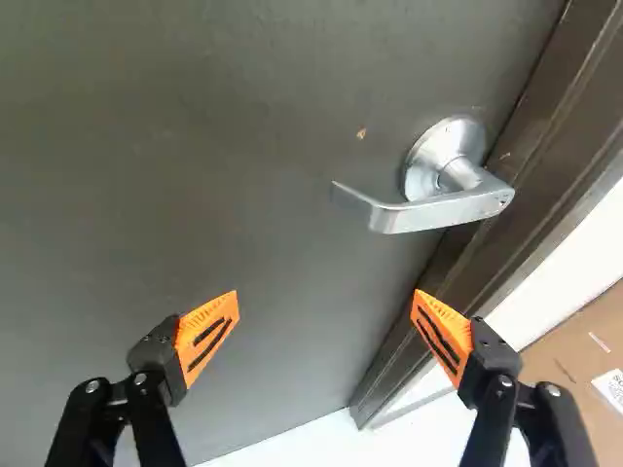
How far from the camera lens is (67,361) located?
9.45 inches

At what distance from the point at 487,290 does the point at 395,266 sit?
0.110 m

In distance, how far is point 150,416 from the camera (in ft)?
0.288

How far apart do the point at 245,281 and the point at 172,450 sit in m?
0.175

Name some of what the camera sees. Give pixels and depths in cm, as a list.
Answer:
- lever handle (438,208): 16.3 cm

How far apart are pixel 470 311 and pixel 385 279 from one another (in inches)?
4.52

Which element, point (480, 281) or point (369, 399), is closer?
point (480, 281)

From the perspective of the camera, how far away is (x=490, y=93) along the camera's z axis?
19.4cm

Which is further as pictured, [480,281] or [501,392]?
[480,281]

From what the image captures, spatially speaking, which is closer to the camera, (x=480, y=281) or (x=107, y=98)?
(x=107, y=98)

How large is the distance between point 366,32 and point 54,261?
0.270 m

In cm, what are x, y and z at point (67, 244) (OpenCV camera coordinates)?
(-18.2, 0.1, 16.3)

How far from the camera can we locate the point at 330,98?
0.158 meters

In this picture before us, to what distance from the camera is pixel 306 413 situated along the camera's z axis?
721 mm

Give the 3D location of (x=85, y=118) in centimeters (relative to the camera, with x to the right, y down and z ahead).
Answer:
(-12.9, -6.8, 12.3)

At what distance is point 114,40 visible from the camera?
10.8cm

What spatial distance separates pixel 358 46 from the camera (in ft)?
0.469

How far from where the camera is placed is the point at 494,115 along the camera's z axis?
0.685 feet
